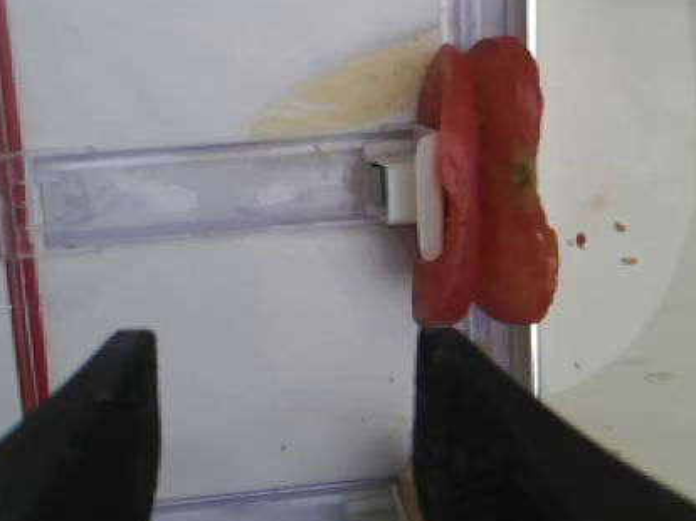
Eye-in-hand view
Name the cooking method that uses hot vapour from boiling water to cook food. Steaming
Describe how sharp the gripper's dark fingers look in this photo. The dark fingers at the bottom are blurry and out of focus.
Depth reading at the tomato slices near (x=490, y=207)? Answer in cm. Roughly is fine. 25
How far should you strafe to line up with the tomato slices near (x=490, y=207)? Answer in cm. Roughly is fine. 6 to the right
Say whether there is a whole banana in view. No, there is no whole banana in view.
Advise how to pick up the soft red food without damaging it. Grip it gently with light, even pressure so it doesn't get squashed or torn.
